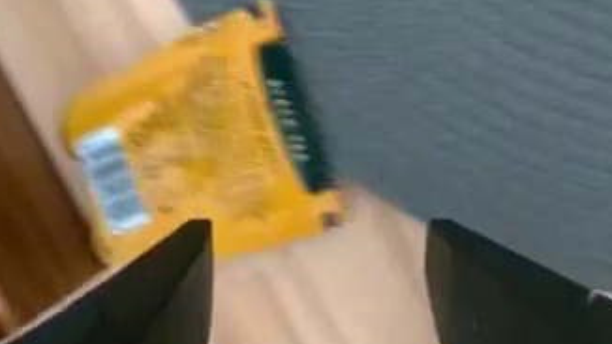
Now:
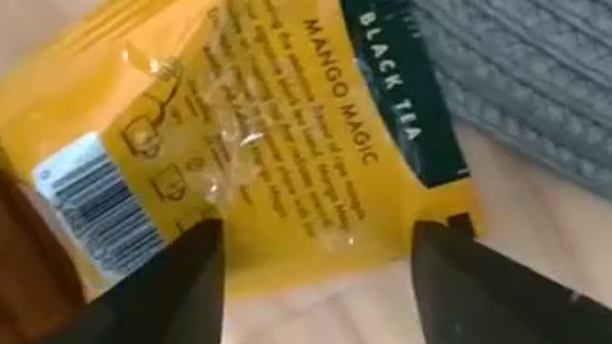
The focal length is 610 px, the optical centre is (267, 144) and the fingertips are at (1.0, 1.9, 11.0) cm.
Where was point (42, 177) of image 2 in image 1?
[82, 148]
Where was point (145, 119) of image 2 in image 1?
[145, 128]
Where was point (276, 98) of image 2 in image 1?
[221, 127]
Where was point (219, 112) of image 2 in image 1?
[187, 130]
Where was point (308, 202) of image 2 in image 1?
[237, 196]
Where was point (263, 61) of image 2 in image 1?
[215, 103]
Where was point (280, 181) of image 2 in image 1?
[220, 180]
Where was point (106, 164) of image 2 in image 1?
[116, 145]
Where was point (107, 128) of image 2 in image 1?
[122, 130]
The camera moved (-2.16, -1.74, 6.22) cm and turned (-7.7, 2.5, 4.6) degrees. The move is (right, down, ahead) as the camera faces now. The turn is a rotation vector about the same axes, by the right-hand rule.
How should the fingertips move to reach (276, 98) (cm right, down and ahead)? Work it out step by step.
Same point in image 1: (221, 127)
Lens distortion: small
Corrected for the turn = (221, 127) rotated by (7.7, -2.5, -4.6) degrees = (189, 49)
Parallax in x = 189 - 276 = -87 px
Pixels from centre = 189 - 267 = -78 px
Depth = (focal length * move right - pixels from centre * move ahead) / parallax = (610 * (-2.16) - (-78) * 6.22) / (-87) = (-1317.6 - (-485.16)) / (-87) = -832.44 / (-87) = 9.6 cm
Right of the camera = (x - centre x) * depth / focal length = (276 - 267) * 9.6 / 610 = 0.1 cm
Down from the camera = (y - centre y) * depth / focal length = (98 - 144) * 9.6 / 610 = -0.7 cm
Offset = (right, down, depth) - fingertips = (0.1, -0.7, 9.6) - (1.0, 1.9, 11.0) = (-0.9, -2.6, -1.4) cm
Would closing now pinch that exact spot? no
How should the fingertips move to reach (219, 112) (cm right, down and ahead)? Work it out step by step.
Same point in image 1: (187, 130)
Lens distortion: small
Corrected for the turn = (187, 130) rotated by (7.7, -2.5, -4.6) degrees = (154, 55)
Parallax in x = 154 - 219 = -65 px
Pixels from centre = 154 - 267 = -113 px
Depth = (focal length * move right - pixels from centre * move ahead) / parallax = (610 * (-2.16) - (-113) * 6.22) / (-65) = (-1317.6 - (-702.86)) / (-65) = -614.74 / (-65) = 9.5 cm
Right of the camera = (x - centre x) * depth / focal length = (219 - 267) * 9.5 / 610 = -0.7 cm
Down from the camera = (y - centre y) * depth / focal length = (112 - 144) * 9.5 / 610 = -0.5 cm
Offset = (right, down, depth) - fingertips = (-0.7, -0.5, 9.5) - (1.0, 1.9, 11.0) = (-1.7, -2.4, -1.5) cm
Would closing now pinch that exact spot? no
